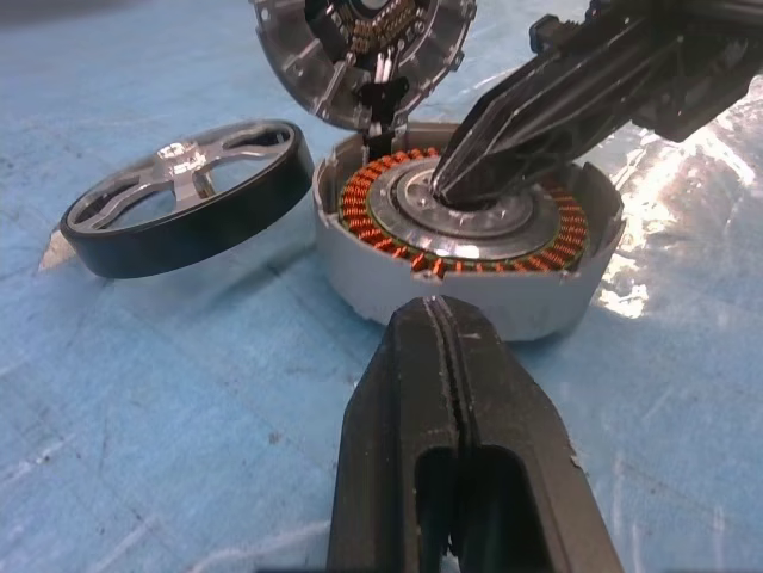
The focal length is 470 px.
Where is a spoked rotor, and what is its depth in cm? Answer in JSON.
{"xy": [179, 215], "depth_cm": 12.7}
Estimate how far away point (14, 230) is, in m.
0.175
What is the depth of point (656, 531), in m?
0.105
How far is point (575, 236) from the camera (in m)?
0.135
